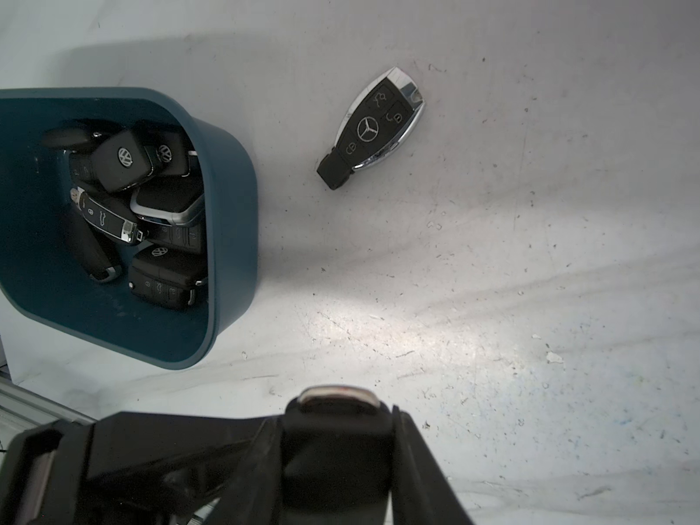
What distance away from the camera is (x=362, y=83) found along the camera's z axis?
0.18 metres

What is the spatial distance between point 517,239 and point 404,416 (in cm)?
13.8

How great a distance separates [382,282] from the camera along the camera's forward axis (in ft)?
0.68

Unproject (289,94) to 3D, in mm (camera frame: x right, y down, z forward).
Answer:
(-42, -108, 201)

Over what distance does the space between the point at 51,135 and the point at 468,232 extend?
12.93 inches

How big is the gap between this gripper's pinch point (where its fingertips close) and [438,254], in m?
0.13

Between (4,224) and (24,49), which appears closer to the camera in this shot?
(4,224)

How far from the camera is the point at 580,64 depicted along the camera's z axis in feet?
0.50

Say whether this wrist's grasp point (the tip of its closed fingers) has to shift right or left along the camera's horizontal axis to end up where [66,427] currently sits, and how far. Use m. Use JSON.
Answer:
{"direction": "left", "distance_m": 0.104}

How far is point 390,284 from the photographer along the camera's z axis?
20.7 centimetres

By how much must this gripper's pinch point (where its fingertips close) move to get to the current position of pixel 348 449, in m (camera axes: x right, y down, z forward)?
(0.003, -0.005, -0.019)

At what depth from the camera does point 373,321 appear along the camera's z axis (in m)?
0.22

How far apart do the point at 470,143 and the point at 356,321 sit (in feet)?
0.43

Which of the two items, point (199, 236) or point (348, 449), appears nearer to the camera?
point (348, 449)

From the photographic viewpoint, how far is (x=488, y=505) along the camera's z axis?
0.22 metres

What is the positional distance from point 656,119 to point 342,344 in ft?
0.70

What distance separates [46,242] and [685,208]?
466mm

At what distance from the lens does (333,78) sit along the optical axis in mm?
190

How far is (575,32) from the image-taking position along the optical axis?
0.496 ft

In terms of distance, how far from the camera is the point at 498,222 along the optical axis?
17.9cm

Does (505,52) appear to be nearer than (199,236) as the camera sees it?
Yes

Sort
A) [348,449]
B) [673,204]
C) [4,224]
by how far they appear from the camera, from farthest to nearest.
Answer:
[4,224] → [673,204] → [348,449]

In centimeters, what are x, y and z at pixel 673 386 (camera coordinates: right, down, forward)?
(17.9, 6.4, 17.0)

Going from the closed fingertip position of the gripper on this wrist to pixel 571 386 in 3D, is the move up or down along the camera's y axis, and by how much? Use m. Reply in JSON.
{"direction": "down", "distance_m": 0.020}

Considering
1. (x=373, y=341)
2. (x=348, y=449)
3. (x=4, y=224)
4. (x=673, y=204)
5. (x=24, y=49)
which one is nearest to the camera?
(x=348, y=449)

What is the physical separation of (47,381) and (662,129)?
25.07 inches

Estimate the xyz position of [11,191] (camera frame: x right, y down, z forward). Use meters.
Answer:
(-0.292, -0.057, 0.241)
